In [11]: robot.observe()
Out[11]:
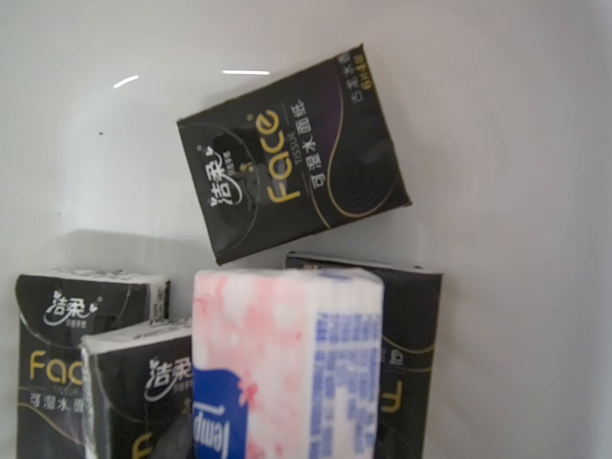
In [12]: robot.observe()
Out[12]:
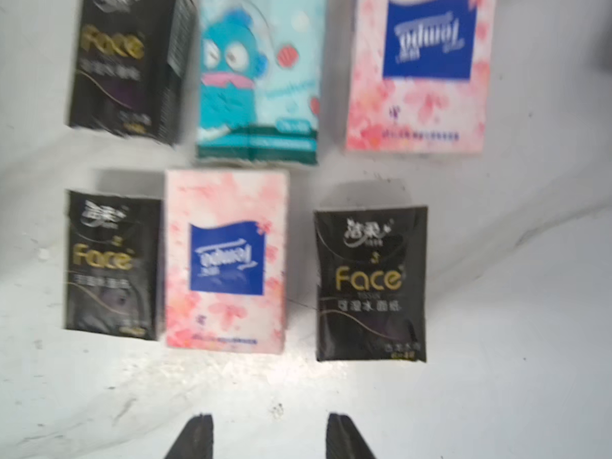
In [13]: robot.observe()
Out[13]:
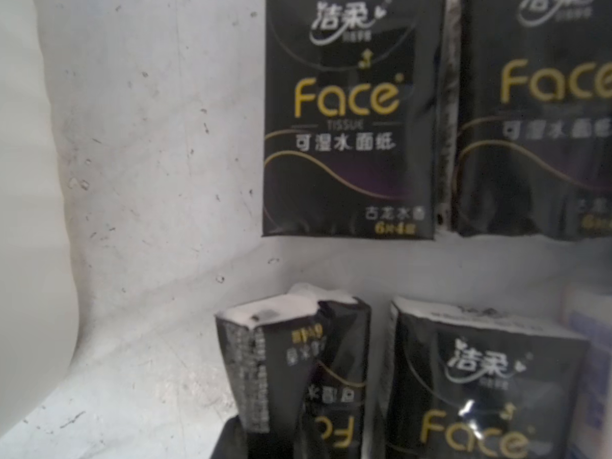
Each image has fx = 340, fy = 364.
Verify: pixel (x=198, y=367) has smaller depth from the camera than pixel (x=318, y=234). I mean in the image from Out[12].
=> no
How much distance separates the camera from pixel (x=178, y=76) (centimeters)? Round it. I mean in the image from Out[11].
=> The range from the camera to pixel (x=178, y=76) is 13 centimetres.
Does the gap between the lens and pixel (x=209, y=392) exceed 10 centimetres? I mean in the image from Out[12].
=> yes
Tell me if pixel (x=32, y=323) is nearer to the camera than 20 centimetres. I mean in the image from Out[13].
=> yes
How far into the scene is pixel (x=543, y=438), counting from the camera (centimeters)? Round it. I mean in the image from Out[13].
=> Measured from the camera, pixel (x=543, y=438) is 9 centimetres away.
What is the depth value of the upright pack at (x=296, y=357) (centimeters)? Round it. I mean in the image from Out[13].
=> The upright pack at (x=296, y=357) has a depth from the camera of 8 centimetres.
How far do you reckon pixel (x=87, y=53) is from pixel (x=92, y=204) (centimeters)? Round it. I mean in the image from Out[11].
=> Taking depth into account, pixel (x=87, y=53) and pixel (x=92, y=204) are 5 centimetres apart.
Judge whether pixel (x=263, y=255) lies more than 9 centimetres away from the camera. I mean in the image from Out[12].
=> yes
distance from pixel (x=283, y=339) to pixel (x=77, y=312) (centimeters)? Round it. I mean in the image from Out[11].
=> Taking depth into account, pixel (x=283, y=339) and pixel (x=77, y=312) are 8 centimetres apart.
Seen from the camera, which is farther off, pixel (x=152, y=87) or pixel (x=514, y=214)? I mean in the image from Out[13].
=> Between pixel (x=152, y=87) and pixel (x=514, y=214), the greater distance from the camera belongs to pixel (x=152, y=87).
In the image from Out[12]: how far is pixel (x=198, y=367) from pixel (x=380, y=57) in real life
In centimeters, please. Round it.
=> The Euclidean distance from pixel (x=380, y=57) to pixel (x=198, y=367) measures 16 centimetres.
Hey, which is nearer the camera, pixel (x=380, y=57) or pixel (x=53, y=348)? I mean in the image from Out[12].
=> Between pixel (x=380, y=57) and pixel (x=53, y=348), the one closer to the camera is pixel (x=380, y=57).
